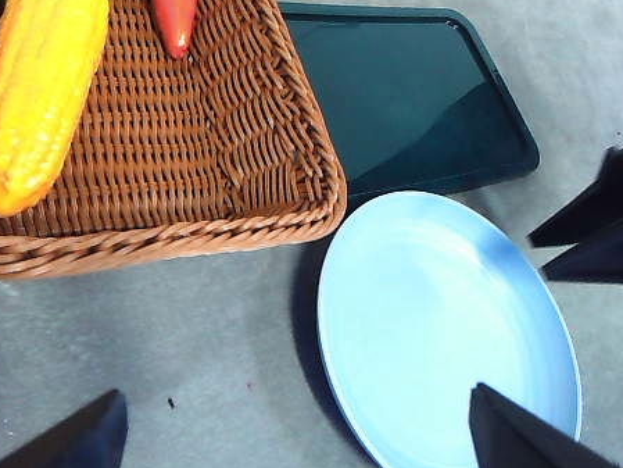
Which horizontal direction does the blue plate at 433,307 take toward the corn in this image, right or left?
Options: right | left
left
Is the straight-line distance between the gripper's fingertips and the basket at 201,154 at most 0.13 m?
Options: Yes | No
No
To end up at the blue plate at 433,307, does the corn have to move farther from the camera or closer to it?
Options: closer | farther
farther
Toward the corn, does the basket at 201,154 need to move up or down in the image?
Options: up | down
up
